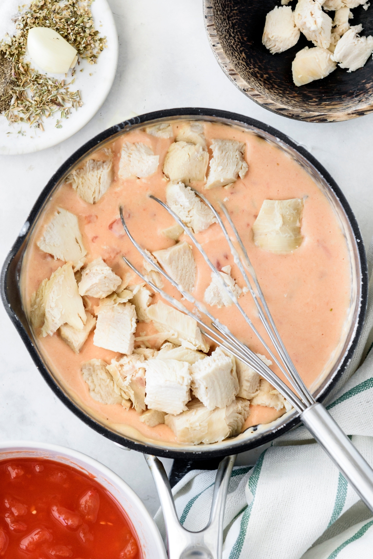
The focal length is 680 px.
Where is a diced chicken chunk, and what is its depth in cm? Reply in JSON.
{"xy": [208, 422], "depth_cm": 42.7}
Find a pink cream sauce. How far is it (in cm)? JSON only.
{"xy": [279, 274], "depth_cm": 43.0}
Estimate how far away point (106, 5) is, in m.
0.470
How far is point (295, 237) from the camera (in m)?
0.428
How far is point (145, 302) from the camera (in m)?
0.433
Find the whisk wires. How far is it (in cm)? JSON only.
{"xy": [217, 325], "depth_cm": 42.8}
